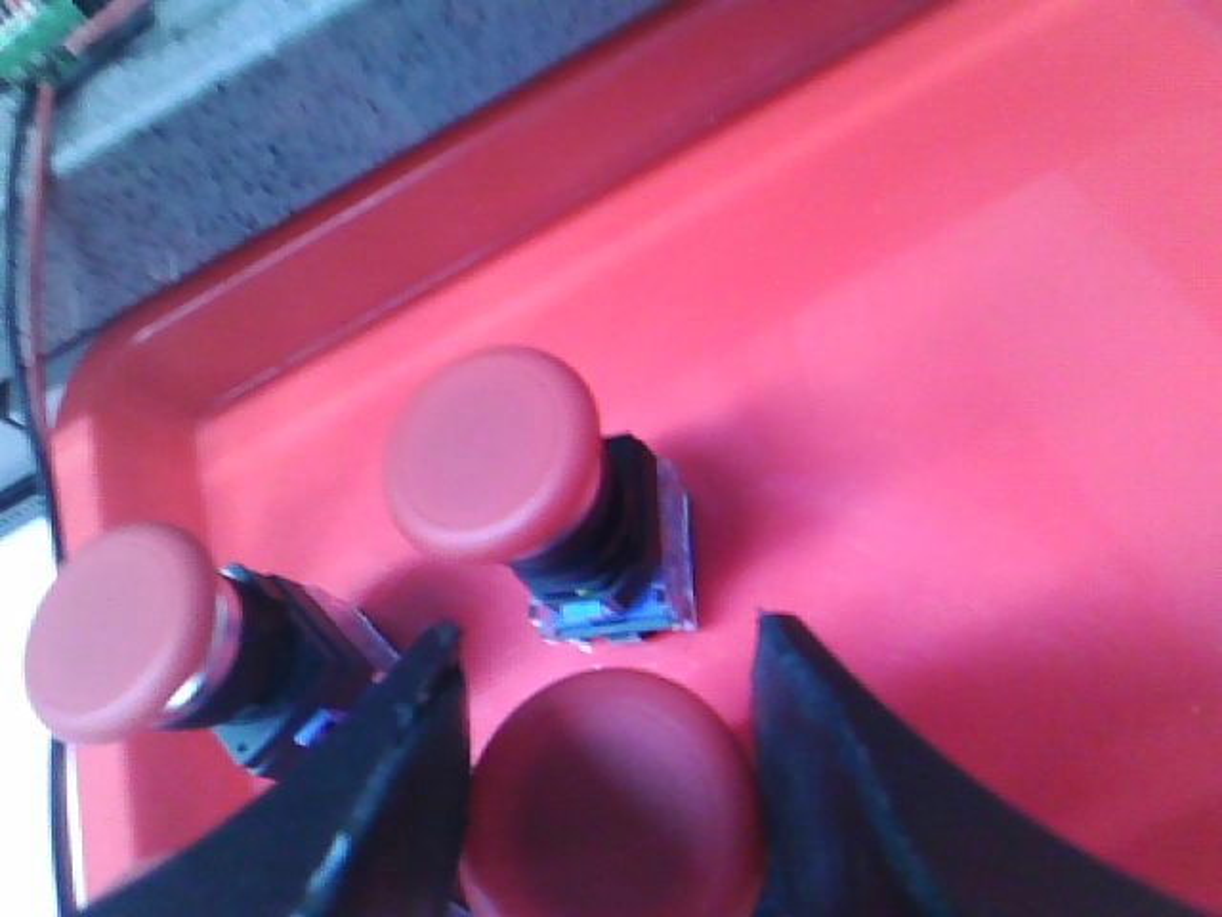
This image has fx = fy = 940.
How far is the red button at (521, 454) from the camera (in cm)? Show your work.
Actual size: about 3.6 cm
Edge pixels: (388, 454), (600, 454)
Size in pixels = 600 - 388 = 212 px
Depth = focal length * actual size / size in pixels = 940 * 3.6 / 212 = 16.0 cm
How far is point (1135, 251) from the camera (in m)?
0.211
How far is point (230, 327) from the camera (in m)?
0.257
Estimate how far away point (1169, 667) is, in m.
0.175
